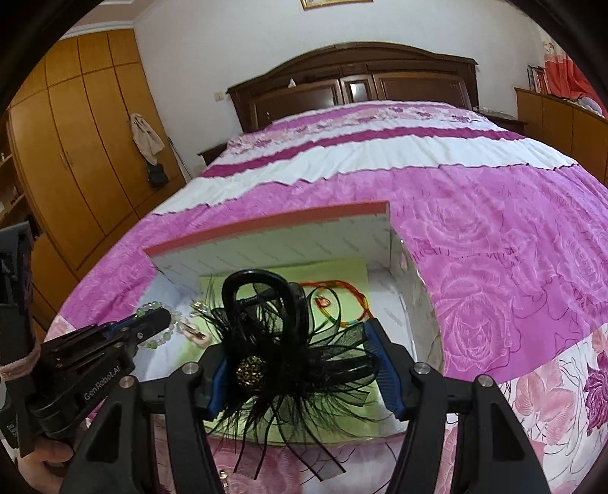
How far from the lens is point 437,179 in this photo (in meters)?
0.343

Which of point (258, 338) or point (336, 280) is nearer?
point (258, 338)

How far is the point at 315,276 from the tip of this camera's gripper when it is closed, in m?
0.105

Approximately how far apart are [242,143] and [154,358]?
4.222ft

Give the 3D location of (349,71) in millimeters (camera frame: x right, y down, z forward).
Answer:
(333, -1443, 1281)

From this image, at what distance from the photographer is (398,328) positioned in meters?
0.175

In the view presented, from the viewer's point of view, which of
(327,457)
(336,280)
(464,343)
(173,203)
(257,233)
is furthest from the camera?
(173,203)

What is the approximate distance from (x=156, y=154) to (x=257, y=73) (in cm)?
120.8

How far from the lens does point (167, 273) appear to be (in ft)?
0.840

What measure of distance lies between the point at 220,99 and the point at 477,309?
2253 millimetres

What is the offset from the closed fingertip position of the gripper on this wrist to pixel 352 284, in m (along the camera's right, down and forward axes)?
(0.045, -0.017, 0.092)

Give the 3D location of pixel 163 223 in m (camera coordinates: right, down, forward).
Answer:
(-0.372, -0.107, 0.529)

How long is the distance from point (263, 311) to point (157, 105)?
2673 mm

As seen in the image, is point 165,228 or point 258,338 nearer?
point 258,338

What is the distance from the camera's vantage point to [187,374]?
0.223ft

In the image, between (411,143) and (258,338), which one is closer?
(258,338)

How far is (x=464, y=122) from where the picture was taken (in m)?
0.759

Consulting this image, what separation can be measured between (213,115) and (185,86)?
1.520 feet

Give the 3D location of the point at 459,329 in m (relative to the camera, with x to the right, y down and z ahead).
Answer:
(0.124, 0.052, 0.152)

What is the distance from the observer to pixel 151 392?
60mm

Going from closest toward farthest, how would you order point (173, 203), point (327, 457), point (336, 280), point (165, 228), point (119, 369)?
point (119, 369), point (327, 457), point (336, 280), point (165, 228), point (173, 203)

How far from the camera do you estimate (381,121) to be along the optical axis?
846 millimetres

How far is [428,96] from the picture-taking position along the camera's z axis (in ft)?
3.892

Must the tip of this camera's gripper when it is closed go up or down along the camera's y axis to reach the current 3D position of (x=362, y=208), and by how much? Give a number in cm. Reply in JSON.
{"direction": "up", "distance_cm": 7.9}

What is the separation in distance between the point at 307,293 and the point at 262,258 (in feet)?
0.186

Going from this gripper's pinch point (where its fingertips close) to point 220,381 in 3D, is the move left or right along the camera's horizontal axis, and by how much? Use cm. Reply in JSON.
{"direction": "left", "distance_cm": 3.2}

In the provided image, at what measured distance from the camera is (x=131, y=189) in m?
1.544
